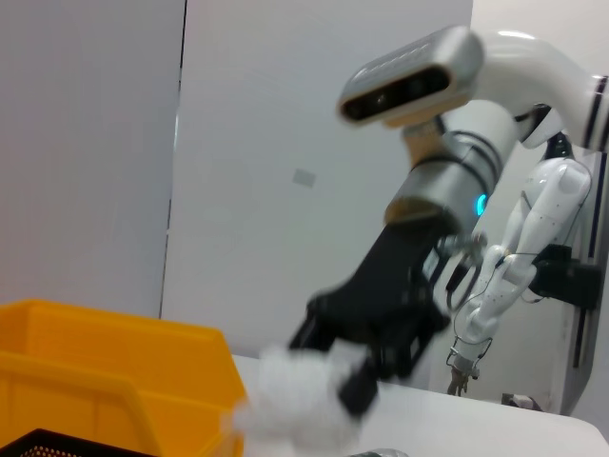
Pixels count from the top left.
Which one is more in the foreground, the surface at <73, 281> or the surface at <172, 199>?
surface at <73, 281>

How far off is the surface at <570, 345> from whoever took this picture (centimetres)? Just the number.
188.5

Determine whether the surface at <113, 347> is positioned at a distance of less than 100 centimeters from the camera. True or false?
True

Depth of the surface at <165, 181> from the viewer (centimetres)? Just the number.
84.3

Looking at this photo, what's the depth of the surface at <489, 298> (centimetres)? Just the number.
186.1

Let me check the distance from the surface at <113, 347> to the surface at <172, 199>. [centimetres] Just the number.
39.2

